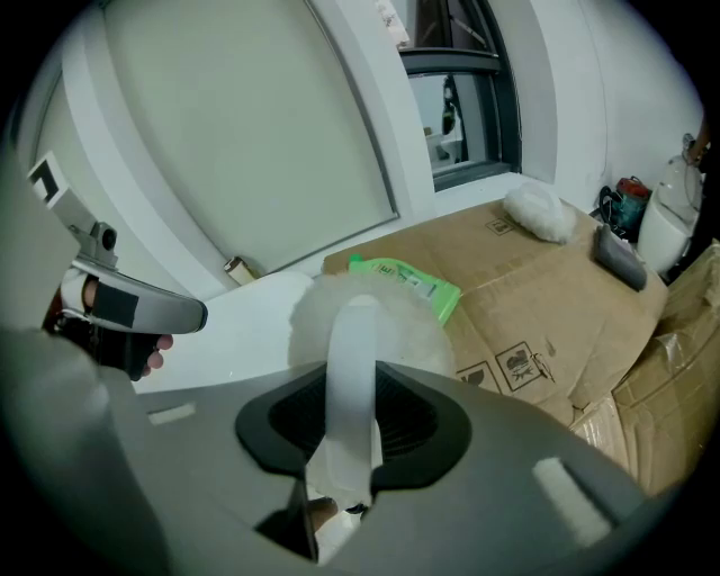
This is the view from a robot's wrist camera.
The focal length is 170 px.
From the camera's point of view, is the spot at pixel (351, 361) more than 4 cm away? Yes or no?
yes

What's the z-distance of the spot at (388, 221) from the camera? Use cm. Reply in plain English.
Measured from the camera, the spot at (388, 221) is 71.5 cm away.

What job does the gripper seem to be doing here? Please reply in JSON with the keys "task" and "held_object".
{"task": "handling a fluffy duster-like tool, perhaps for cleaning", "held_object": "white handle with a fluffy pale head"}

Distance of the spot at (393, 196) from the lens? Use cm. Reply in plain English.
The camera is separated from the spot at (393, 196) by 62.7 cm.

what depth is the spot at (253, 326) at
Use cm. Reply in plain English.
The estimated depth of the spot at (253, 326) from the camera is 66.6 cm.

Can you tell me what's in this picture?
A grey gripper holds a white-handled tool with a fluffy head over a white surface and flattened cardboard, with a bright green item, another fluffy white item and a dark-framed window nearby.

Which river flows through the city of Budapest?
The Danube

